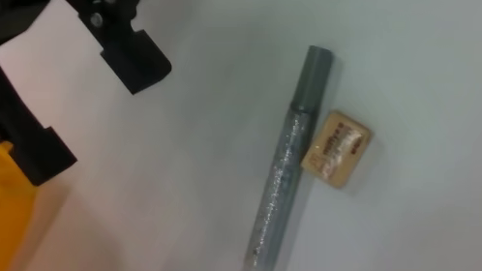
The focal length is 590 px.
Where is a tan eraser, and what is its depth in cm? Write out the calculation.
Location: (333, 155)
Edge pixels: (321, 177), (352, 121)
Size in pixels = √((352 - 321)² + (177 - 121)²) = 64 px
Actual size ≈ 3.1 cm
Distance = focal length × actual size / size in pixels = 590 × 3.1 / 64 = 28.6 cm
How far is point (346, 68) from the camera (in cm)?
29.7
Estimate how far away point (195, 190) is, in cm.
32.2
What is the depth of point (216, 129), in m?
0.320
